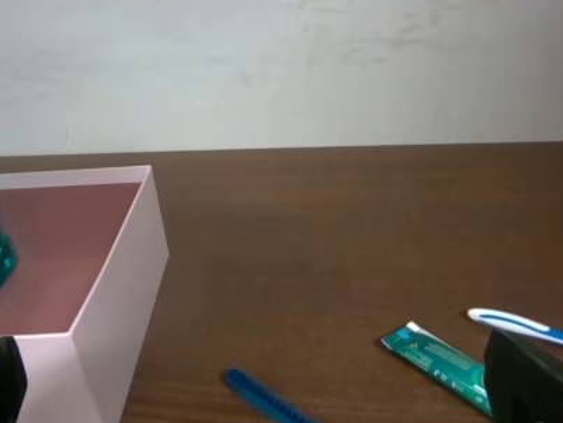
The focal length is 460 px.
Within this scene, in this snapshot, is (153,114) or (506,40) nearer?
(506,40)

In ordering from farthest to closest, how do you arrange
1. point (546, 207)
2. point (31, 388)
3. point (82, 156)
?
point (82, 156) > point (546, 207) > point (31, 388)

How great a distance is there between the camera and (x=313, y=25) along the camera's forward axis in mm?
551

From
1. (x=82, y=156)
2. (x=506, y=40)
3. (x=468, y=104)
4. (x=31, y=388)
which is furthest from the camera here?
(x=82, y=156)

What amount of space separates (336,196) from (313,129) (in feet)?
0.479

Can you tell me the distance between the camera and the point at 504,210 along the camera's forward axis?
0.473m

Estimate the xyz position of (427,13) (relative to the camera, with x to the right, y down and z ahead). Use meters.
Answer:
(0.170, -0.232, 0.539)

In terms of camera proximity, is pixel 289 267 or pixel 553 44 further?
pixel 553 44

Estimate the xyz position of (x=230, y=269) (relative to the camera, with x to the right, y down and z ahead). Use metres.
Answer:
(-0.045, 0.051, 0.403)

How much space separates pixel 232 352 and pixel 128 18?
17.43 inches

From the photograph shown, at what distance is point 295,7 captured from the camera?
540mm

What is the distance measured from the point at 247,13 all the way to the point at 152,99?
0.173 metres

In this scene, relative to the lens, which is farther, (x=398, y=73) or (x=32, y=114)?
(x=32, y=114)

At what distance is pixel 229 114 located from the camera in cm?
61.4

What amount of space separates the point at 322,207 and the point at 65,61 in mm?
400

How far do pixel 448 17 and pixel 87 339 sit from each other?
52.0 cm

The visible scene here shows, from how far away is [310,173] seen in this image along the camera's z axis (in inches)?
22.13

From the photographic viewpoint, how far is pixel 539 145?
0.604 metres

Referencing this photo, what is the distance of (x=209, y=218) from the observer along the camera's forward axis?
479mm

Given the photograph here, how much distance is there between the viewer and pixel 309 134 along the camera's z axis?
62.5 centimetres

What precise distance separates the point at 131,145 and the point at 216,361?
0.423 m

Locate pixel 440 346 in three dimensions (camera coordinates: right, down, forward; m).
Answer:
(0.102, 0.087, 0.307)

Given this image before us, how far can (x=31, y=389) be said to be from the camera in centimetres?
22.3
